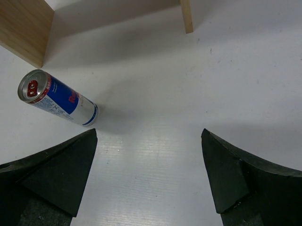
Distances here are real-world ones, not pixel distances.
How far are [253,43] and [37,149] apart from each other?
18.63 inches

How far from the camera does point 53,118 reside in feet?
1.32

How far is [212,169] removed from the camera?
0.396 ft

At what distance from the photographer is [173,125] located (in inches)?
12.60

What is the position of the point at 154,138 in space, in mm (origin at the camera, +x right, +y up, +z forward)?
(-1, -46, 322)

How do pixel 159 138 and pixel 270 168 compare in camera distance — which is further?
pixel 159 138

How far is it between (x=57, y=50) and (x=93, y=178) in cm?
34.5

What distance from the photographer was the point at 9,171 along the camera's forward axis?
67 millimetres

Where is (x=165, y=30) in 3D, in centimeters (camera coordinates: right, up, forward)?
(2.2, 17.4, 39.5)

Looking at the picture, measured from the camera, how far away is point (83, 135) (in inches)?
5.05

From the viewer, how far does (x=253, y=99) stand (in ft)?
0.97

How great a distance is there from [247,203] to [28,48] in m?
0.53

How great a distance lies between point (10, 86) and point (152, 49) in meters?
0.39

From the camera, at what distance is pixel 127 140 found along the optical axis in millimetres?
336

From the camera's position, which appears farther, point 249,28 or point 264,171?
point 249,28

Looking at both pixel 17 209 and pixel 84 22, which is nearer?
pixel 17 209

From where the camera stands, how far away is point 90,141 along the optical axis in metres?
0.14
